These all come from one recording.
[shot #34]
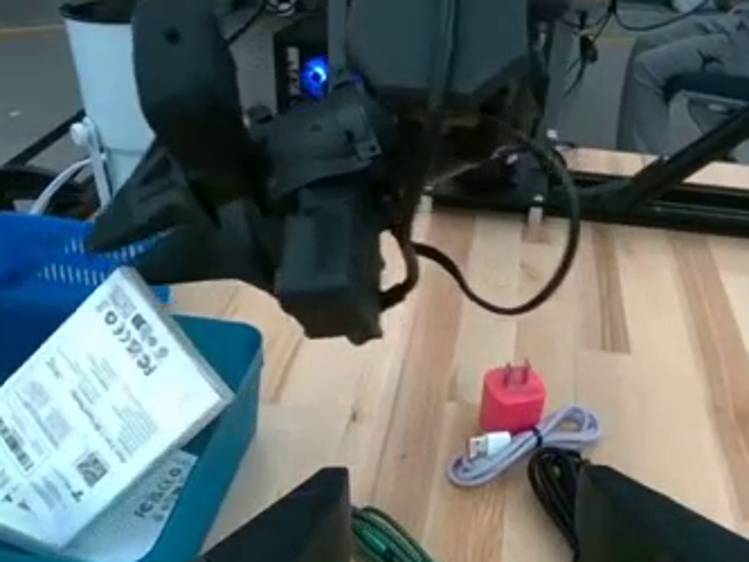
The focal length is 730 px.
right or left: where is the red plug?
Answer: right
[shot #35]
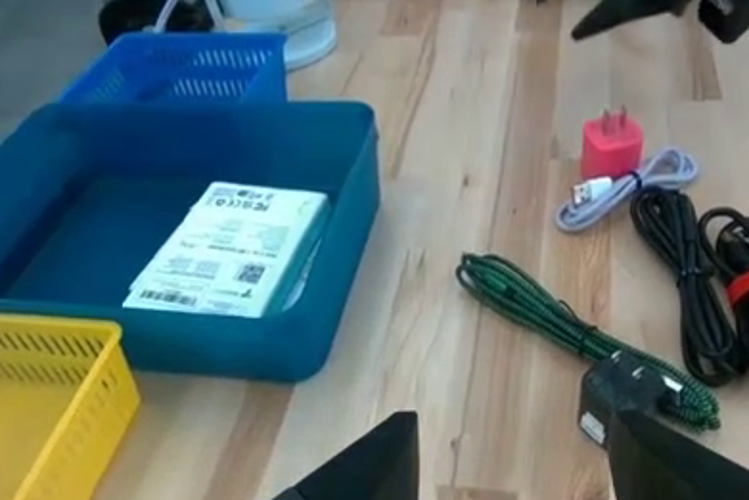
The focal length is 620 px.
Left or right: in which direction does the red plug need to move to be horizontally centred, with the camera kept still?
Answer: left
